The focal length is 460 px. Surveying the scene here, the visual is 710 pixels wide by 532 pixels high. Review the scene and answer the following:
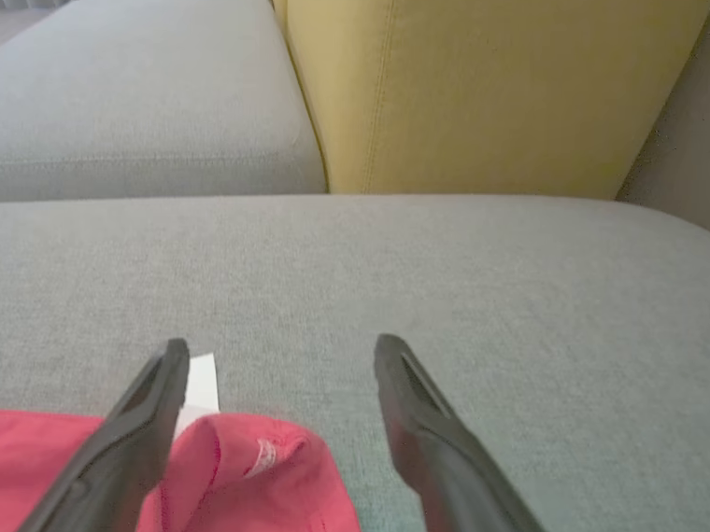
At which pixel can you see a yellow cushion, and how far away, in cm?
(469,63), 43.8 cm

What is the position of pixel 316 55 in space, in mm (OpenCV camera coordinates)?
(-58, -298, 681)

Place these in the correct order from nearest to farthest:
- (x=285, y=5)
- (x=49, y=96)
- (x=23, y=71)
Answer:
1. (x=49, y=96)
2. (x=23, y=71)
3. (x=285, y=5)

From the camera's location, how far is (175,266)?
261 millimetres

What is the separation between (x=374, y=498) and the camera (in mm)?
166

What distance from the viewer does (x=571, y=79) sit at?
464 mm

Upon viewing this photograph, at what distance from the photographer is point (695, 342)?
273 millimetres

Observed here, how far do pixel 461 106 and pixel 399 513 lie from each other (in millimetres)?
386

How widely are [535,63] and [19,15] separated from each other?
3559 millimetres

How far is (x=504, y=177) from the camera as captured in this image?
51.2 centimetres

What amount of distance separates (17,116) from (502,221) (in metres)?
0.533

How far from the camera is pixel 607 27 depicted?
44.1 centimetres

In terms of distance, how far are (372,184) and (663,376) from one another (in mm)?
331

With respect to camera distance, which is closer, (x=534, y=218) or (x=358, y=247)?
(x=358, y=247)

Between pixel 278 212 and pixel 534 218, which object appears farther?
pixel 534 218

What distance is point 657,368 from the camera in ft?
0.817

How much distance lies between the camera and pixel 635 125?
1.680 ft

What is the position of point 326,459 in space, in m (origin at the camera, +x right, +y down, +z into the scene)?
(-0.010, 0.074, 0.169)
